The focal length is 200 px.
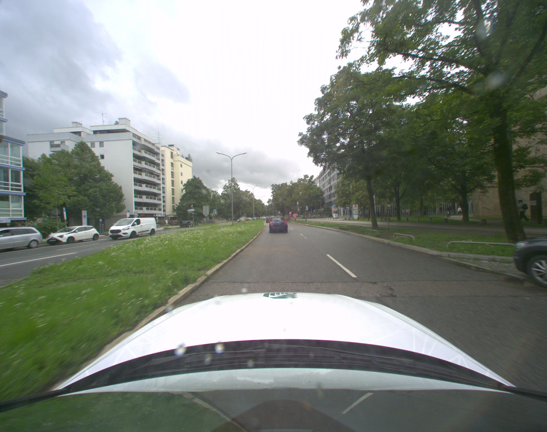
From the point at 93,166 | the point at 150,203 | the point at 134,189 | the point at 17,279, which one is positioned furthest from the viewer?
the point at 150,203

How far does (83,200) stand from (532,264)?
50855 mm

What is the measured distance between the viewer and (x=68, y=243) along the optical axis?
17.2m

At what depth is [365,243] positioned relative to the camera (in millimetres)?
10765

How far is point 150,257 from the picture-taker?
6.68m

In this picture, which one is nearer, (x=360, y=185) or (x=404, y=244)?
(x=404, y=244)

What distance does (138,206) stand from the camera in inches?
2002

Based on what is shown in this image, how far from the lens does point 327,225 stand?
83.7ft

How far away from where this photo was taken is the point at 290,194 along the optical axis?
172ft

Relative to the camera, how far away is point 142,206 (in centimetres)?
5282

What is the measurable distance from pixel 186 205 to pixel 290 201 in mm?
35132

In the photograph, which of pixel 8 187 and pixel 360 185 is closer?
pixel 8 187

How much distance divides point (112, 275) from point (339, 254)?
727 cm

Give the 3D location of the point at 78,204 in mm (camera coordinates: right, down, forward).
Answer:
(-34557, -1710, 35586)

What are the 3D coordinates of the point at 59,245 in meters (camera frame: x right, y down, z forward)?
(-17.25, 2.43, 16.23)

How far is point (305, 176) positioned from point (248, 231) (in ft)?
83.5

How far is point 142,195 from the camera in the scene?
5014 centimetres

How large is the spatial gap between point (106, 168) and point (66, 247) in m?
43.1

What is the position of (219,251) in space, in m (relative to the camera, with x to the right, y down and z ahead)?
(-2.17, 1.34, 7.65)

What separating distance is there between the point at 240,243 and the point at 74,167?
45445mm

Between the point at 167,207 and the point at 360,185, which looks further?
the point at 167,207

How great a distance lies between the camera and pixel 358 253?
8.02 m

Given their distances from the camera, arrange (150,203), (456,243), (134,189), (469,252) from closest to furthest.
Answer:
(469,252) < (456,243) < (134,189) < (150,203)
